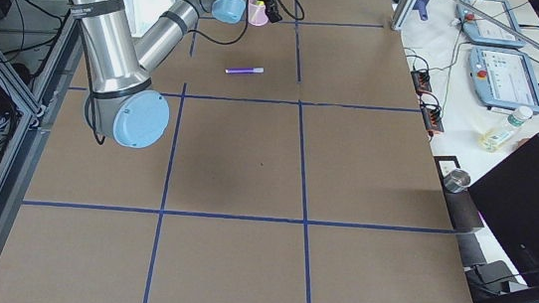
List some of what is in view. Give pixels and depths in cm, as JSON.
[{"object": "purple highlighter pen", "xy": [251, 71], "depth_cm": 131.6}, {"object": "orange power strip", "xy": [422, 80], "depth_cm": 137.5}, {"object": "thin metal rod", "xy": [533, 44], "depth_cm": 149.3}, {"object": "black monitor", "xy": [513, 194], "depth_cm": 84.9}, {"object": "small metal cup", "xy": [457, 181], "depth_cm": 109.5}, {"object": "clear plastic bottle", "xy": [492, 140], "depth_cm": 121.0}]
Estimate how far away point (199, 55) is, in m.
1.37
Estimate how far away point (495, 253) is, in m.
1.05
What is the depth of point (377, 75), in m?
1.31
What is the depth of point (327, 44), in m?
1.40
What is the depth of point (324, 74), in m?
1.31
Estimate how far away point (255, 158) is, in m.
1.12
